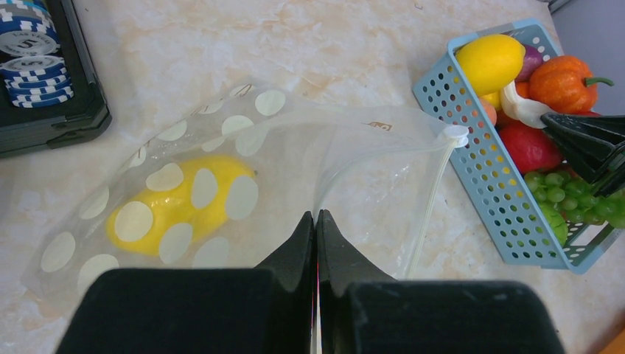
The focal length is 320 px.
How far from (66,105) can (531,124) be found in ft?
1.54

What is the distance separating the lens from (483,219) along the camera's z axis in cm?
41.3

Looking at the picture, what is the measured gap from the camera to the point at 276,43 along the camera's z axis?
0.38 metres

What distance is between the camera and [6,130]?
8.47 inches

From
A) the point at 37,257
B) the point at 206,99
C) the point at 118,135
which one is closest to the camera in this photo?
the point at 37,257

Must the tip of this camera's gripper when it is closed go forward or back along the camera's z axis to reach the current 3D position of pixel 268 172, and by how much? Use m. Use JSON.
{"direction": "forward", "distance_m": 0.169}

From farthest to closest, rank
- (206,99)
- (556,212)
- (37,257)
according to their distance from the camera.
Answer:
1. (556,212)
2. (206,99)
3. (37,257)

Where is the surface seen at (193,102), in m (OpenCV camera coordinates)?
(-0.126, -0.075, 0.322)

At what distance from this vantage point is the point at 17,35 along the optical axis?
0.23 meters

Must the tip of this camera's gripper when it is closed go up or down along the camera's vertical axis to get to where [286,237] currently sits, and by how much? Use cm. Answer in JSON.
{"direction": "down", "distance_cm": 4.0}

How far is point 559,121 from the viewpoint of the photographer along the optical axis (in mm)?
358

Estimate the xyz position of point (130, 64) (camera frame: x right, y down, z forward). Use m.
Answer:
(-0.183, -0.110, 0.310)

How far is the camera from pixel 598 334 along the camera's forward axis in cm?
44.1

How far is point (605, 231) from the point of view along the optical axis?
1.240 ft

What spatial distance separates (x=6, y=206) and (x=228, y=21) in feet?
0.89

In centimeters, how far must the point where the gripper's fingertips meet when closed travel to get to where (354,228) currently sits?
20.1

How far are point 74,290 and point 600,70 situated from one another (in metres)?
0.88

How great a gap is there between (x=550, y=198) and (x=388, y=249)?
22.1 cm

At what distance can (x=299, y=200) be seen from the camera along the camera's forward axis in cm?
32.5

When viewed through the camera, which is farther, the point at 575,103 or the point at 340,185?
the point at 575,103

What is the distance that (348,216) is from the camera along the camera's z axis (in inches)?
13.56

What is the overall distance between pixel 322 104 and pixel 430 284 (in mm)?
358

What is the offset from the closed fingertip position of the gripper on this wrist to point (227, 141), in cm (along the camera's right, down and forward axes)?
(-8.9, -5.4, 16.4)

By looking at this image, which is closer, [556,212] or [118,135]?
[118,135]

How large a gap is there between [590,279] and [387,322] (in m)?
0.61

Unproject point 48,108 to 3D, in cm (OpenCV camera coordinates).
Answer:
(-19.6, -5.0, 22.8)

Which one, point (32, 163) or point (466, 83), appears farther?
point (466, 83)
